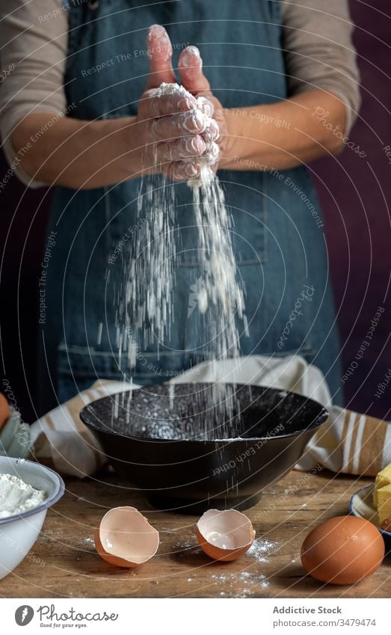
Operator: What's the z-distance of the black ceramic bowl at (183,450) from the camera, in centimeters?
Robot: Roughly 78.9 cm.
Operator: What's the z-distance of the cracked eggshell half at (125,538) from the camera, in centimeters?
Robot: Roughly 76.2 cm.
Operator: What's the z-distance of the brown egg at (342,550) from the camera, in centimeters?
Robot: Roughly 71.8 cm.
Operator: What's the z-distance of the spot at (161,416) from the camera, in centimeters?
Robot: Roughly 93.4 cm.
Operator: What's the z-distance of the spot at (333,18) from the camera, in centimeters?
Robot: Roughly 112.4 cm.
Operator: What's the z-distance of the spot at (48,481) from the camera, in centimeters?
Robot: Roughly 77.4 cm.
